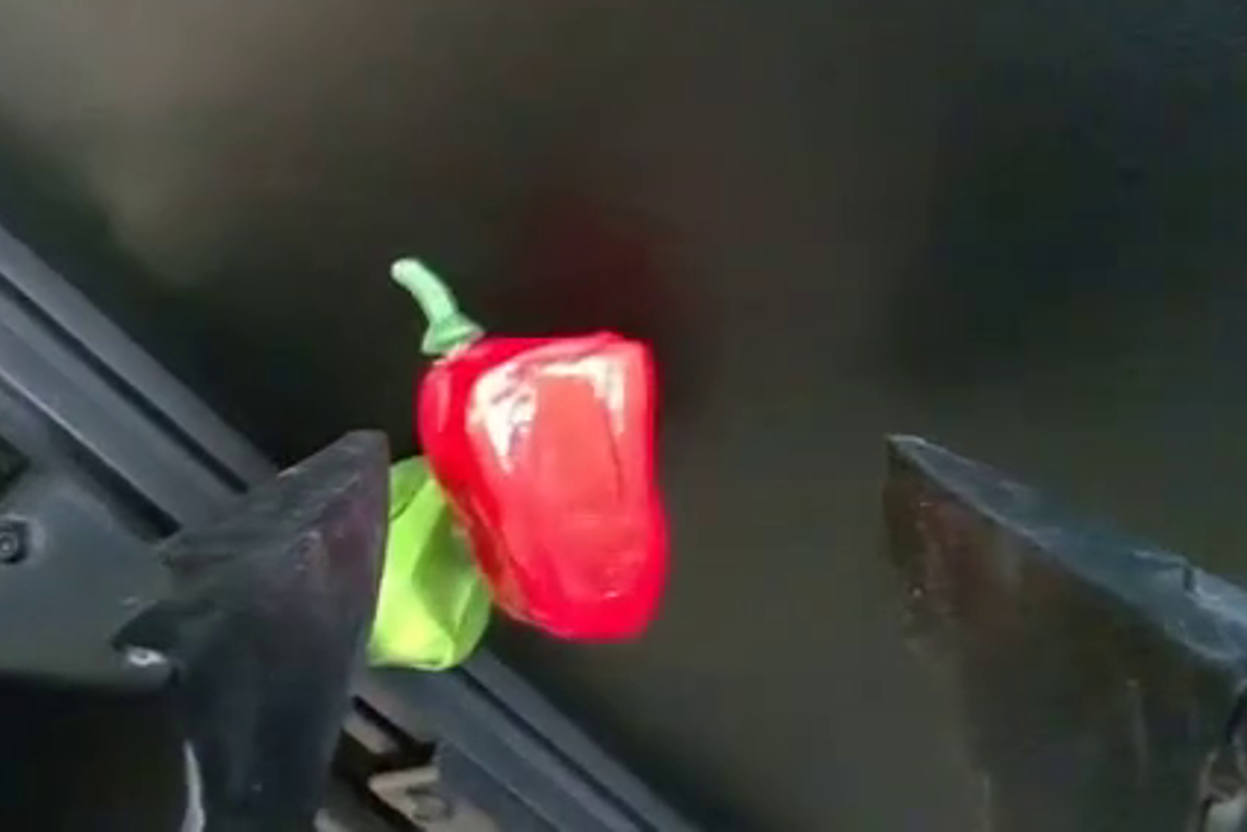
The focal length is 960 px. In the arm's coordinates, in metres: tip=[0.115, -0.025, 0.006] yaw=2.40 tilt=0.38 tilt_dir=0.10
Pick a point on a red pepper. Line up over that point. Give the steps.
Red pepper: at (536, 410)
Going straight down, the gripper lands at: (607, 463)
Offset right in the picture ≈ -0.009 m
Offset up in the picture ≈ 0.005 m
Picture right, in the arm's axes = (cos(yaw), sin(yaw)) = (cos(2.40), sin(2.40)) = (-0.737, 0.675)
Picture up, in the arm's axes = (-sin(yaw), cos(yaw)) = (-0.675, -0.737)
Move = offset right · picture right + offset up · picture up = -0.009 · (-0.737, 0.675) + 0.005 · (-0.675, -0.737) = (0.003, -0.010) m
New position = tip + move = (0.115, -0.025) + (0.003, -0.010) = (0.118, -0.035) m
Length of the move = √(0.003² + (-0.010)²) = 0.010 m
Lined up before moving (within 0.02 m)? 0.010 < 0.02, so yes
